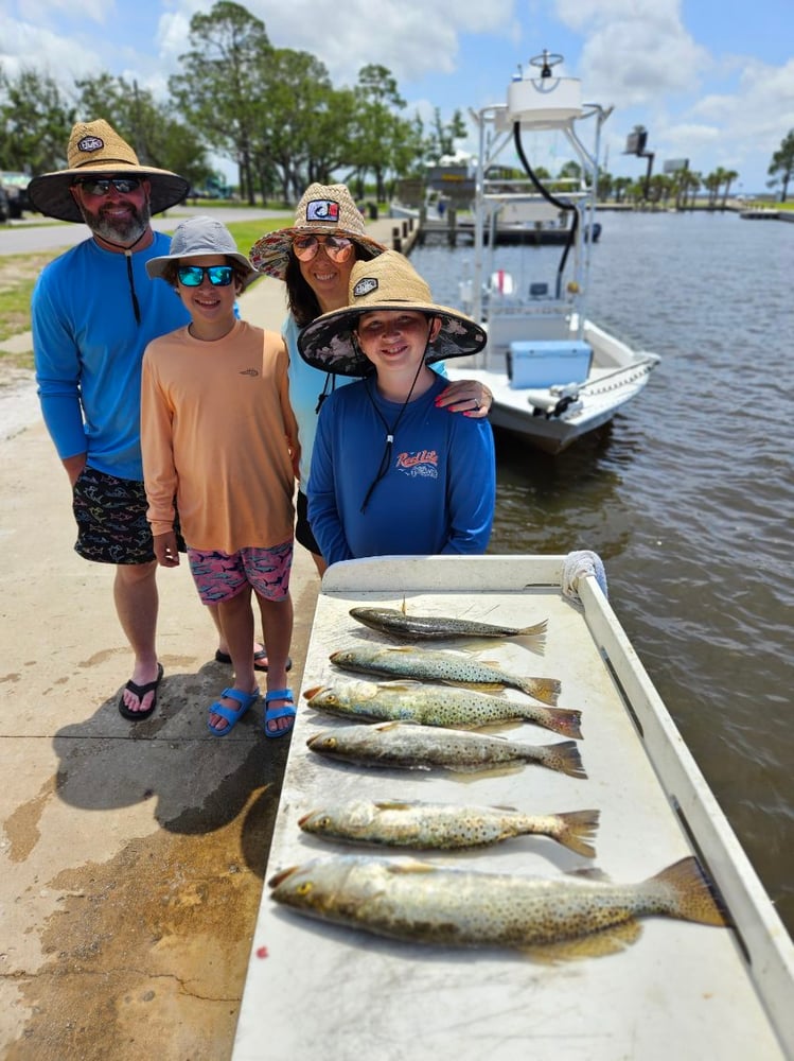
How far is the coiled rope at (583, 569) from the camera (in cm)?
268.4
